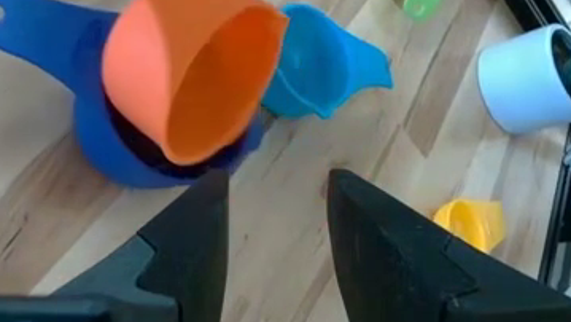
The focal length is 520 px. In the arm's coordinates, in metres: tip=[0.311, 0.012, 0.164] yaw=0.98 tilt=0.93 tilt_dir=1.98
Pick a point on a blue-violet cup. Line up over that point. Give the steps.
Blue-violet cup: pixel (37, 29)
Where the gripper would land: (42, 263)
Gap right in the picture ≈ -0.029 m
Gap up in the picture ≈ 0.092 m
Picture right, in the arm's axes = (cos(yaw), sin(yaw)) = (cos(0.98), sin(0.98)) = (0.557, 0.830)
Picture up, in the arm's axes = (-sin(yaw), cos(yaw)) = (-0.830, 0.557)
Move = gap right × picture right + gap up × picture up = -0.029 × (0.557, 0.830) + 0.092 × (-0.830, 0.557) = (-0.093, 0.027) m
New position = tip + move = (0.311, 0.012) + (-0.093, 0.027) = (0.218, 0.039) m
Distance to move = √((-0.093)² + 0.027²) = 0.097 m
Lined up before the move (within 0.02 m)? 0.097 ≥ 0.02, so no
